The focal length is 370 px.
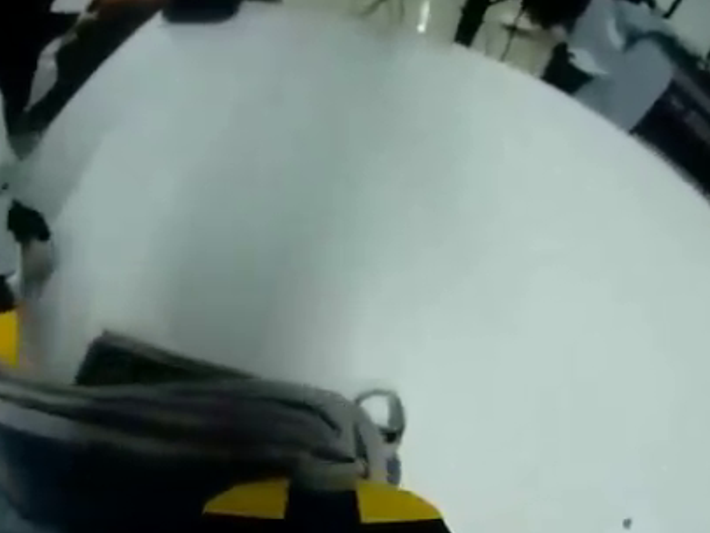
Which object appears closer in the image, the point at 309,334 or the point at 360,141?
the point at 309,334

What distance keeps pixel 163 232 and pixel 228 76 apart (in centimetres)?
17.2

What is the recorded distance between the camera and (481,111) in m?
0.336

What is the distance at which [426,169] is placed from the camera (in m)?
0.284

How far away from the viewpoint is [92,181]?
0.229 m

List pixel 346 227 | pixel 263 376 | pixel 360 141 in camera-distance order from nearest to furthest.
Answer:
pixel 263 376, pixel 346 227, pixel 360 141

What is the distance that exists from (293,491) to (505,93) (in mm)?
423

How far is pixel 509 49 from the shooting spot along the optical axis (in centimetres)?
199.4

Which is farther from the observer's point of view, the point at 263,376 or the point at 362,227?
the point at 362,227

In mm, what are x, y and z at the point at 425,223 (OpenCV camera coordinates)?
(50, -31, 261)

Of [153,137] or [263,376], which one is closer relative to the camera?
[263,376]

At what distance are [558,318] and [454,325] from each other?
0.093m

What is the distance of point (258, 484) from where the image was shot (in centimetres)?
9.5

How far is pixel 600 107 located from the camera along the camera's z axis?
1.703 m

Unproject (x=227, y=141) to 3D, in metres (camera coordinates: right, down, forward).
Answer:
(-0.095, -0.098, 0.263)

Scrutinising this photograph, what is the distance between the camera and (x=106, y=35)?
44.9 cm

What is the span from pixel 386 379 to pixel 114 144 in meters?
0.273

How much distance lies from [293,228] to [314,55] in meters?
0.209

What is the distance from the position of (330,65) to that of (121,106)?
0.198m

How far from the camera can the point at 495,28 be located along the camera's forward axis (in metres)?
2.103

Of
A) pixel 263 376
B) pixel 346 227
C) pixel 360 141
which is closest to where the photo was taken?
pixel 263 376

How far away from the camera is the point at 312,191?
0.254m

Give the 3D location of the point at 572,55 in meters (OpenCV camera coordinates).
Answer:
(1.321, -1.288, 1.681)
